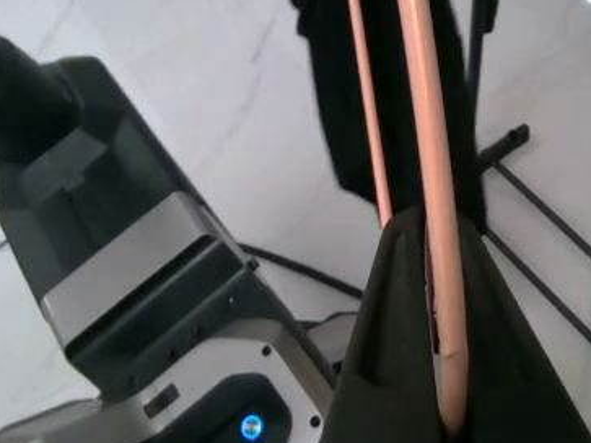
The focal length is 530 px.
Check which of the point at <562, 279> and the point at <261, 197> is farther from the camera.
point at <261, 197>
The point at <499, 83> is how far from the camera? In m, please. A rough figure will do. Leave out the unit.
1.4
Determine whether the point at <539, 153> is positioned at a distance of less than 1.6 m from the camera.
Yes
For the point at <184, 72> and the point at <564, 56>, which is farther from the camera?
point at <184, 72>
Quick sanity check: the point at <161, 36> more than 3 m out from the camera?
No
From the point at <562, 279>, how far is the point at <564, 56>? In m, please. A rough figure will do. Leave out the unit.
0.6
